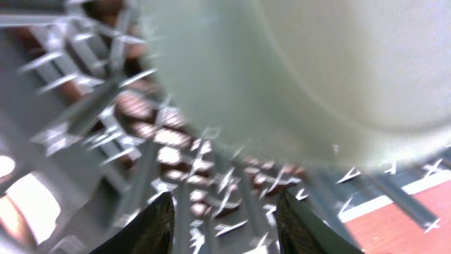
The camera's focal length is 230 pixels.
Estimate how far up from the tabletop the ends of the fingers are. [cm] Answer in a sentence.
The tips are 10.3 centimeters up.
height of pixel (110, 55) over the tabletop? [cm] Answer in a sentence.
It's 0.0 centimeters up.
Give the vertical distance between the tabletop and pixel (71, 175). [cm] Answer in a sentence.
It's 3.7 centimeters up.
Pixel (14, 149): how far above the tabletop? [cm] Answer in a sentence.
It's 5.0 centimeters up.
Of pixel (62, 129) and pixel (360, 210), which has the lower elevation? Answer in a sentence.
Pixel (360, 210) is lower.
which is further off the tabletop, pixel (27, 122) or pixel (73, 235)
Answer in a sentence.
Pixel (73, 235) is higher.
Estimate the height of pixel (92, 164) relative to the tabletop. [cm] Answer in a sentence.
It's 1.7 centimeters up.
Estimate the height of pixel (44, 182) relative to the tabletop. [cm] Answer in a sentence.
Its height is 5.4 centimeters.
